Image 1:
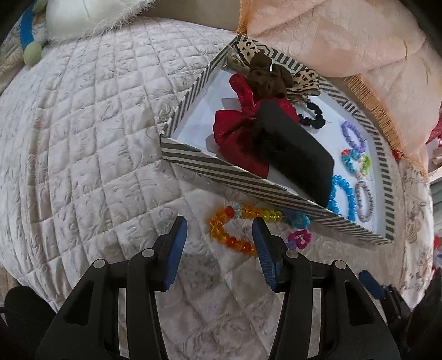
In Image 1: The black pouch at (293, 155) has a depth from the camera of 13 cm.
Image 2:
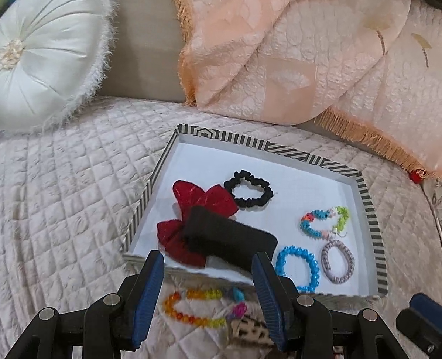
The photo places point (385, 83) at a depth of 36 cm.
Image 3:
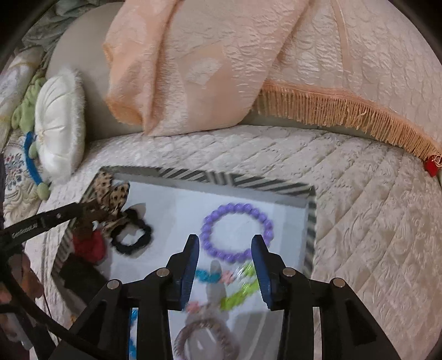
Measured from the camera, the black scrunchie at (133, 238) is 19 cm away.
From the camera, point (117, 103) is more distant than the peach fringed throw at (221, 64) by 8 cm.
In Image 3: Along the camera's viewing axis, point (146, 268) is 17 cm out.
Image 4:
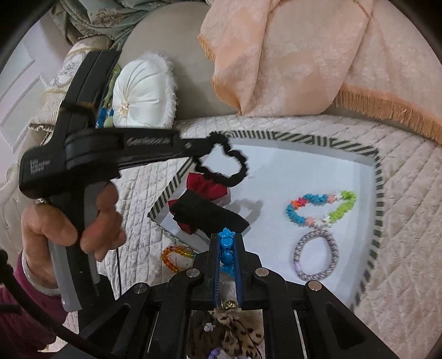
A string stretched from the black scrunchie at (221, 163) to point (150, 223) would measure 19 cm.
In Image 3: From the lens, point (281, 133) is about 24 cm away.
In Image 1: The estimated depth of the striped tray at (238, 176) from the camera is 12 cm.
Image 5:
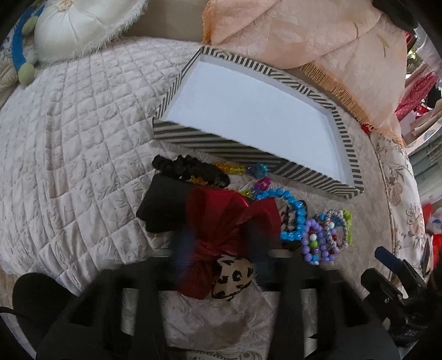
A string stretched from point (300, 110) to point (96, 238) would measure 39 cm.
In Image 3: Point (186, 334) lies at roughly 12 cm from the camera.
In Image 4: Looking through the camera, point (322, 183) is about 21 cm away.
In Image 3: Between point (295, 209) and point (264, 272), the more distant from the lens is point (295, 209).
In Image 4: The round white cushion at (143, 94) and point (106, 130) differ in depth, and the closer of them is point (106, 130).
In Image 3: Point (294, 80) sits 16 cm from the camera.
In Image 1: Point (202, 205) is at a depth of 13 cm.
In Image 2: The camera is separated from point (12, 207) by 24 cm.
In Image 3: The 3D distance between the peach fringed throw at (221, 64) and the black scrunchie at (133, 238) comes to 25 cm.
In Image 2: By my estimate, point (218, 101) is 46 cm from the camera.
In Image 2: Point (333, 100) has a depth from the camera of 39 cm.
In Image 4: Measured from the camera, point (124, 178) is 53 cm away.
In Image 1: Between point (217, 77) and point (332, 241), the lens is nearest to point (332, 241).
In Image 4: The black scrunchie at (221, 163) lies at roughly 33 cm from the camera.
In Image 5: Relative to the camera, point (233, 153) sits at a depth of 18 cm.
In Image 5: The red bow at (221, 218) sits 10 cm from the camera.
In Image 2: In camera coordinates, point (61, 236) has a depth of 24 cm.
